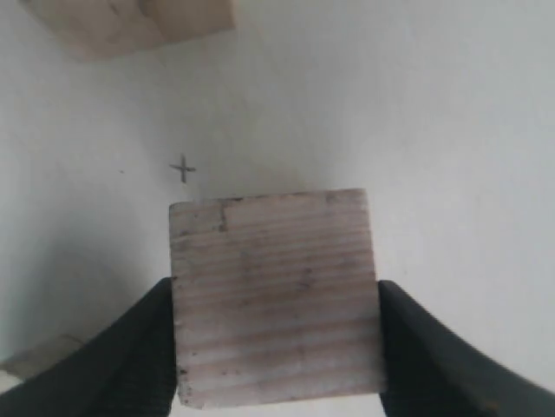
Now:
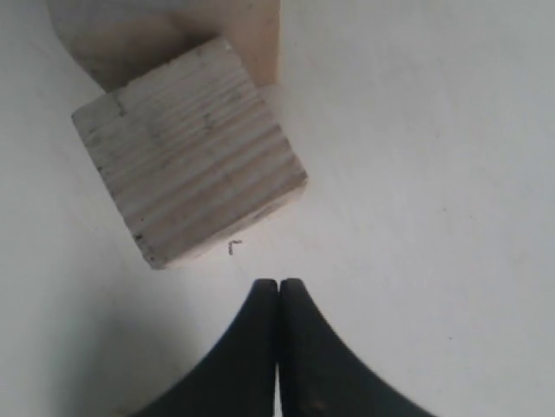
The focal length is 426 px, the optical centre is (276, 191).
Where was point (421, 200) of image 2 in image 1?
[376, 129]
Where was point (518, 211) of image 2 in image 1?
[473, 144]
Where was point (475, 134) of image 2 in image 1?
[436, 64]
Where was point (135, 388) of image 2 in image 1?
[74, 306]
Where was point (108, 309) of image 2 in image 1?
[48, 226]
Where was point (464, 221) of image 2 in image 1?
[418, 151]
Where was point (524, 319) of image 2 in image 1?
[472, 250]
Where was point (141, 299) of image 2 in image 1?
[83, 217]
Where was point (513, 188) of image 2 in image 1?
[470, 120]
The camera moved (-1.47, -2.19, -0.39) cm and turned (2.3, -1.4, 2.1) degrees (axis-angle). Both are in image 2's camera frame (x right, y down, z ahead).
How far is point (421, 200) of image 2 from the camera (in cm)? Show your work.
Match in image 1: (376, 129)
Lens distortion: small
Without the rotation = (376, 129) rotated by (-2.3, 1.4, -2.1) degrees = (384, 142)
Shift in y = 142 - 200 = -58 px
Pixels from centre = 142 - 191 = -49 px
Depth = (focal length · move down - pixels from centre · move ahead) / shift = (426 · (-2.19) - (-49) · (-0.39)) / (-58) = (-932.94 - 19.11) / (-58) = -952.05 / (-58) = 16.4 cm
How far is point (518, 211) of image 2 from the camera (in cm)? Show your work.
Match in image 1: (473, 144)
Lens distortion: small
Without the rotation = (473, 144) rotated by (-2.3, 1.4, -2.1) degrees = (483, 153)
Shift in y = 153 - 211 = -58 px
Pixels from centre = 153 - 191 = -38 px
Depth = (focal length · move down - pixels from centre · move ahead) / shift = (426 · (-2.19) - (-38) · (-0.39)) / (-58) = (-932.94 - 14.82) / (-58) = -947.76 / (-58) = 16.3 cm
